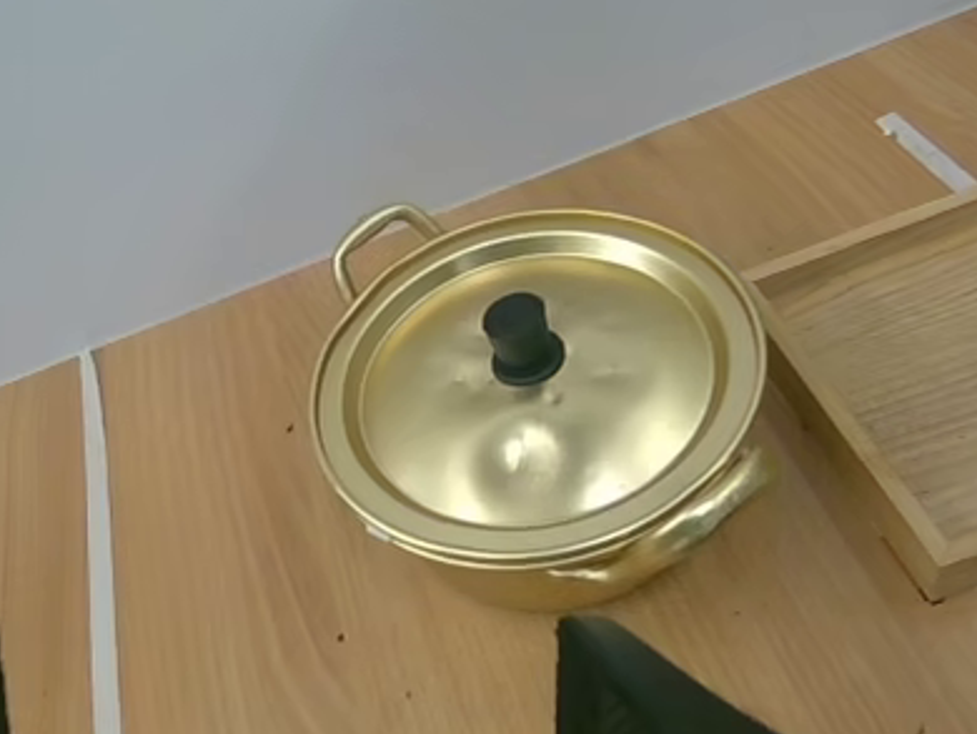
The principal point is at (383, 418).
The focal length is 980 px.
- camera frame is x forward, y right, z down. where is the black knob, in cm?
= (34.9, 5.2, -2.4)
